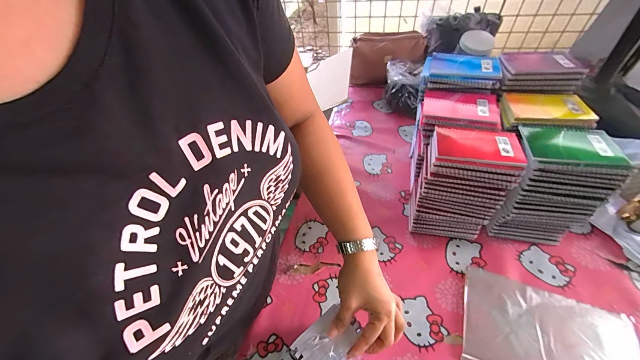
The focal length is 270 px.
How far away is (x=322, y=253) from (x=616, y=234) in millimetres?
589

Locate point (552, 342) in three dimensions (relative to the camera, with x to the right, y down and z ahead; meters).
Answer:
(0.376, 0.264, 0.443)

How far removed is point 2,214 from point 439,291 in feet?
1.88

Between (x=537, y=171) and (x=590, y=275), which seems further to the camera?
(x=590, y=275)

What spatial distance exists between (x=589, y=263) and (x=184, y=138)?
0.72 meters

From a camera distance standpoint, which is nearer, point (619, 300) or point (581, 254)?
point (619, 300)

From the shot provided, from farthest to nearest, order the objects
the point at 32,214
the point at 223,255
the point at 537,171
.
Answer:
the point at 537,171, the point at 223,255, the point at 32,214

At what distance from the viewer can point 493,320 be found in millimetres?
477

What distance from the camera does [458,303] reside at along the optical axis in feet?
1.64

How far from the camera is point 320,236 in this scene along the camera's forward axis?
616 millimetres

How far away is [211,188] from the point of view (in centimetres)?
20.8

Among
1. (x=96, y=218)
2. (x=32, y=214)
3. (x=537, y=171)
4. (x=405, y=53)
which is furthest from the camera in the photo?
(x=405, y=53)

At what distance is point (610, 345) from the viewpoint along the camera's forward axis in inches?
17.03

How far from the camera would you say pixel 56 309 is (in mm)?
138

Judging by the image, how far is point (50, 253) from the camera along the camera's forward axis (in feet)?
0.45

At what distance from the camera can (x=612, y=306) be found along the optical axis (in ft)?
1.54

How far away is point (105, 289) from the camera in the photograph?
155 mm

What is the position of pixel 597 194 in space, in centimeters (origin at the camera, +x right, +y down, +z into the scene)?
(45.4, 2.4, 44.9)

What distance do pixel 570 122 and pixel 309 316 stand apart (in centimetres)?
58.5

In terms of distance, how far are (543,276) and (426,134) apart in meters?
0.35

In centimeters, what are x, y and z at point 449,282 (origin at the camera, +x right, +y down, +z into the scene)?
(24.9, 19.7, 52.4)

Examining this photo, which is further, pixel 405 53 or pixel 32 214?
pixel 405 53

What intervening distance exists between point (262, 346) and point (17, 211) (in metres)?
0.45
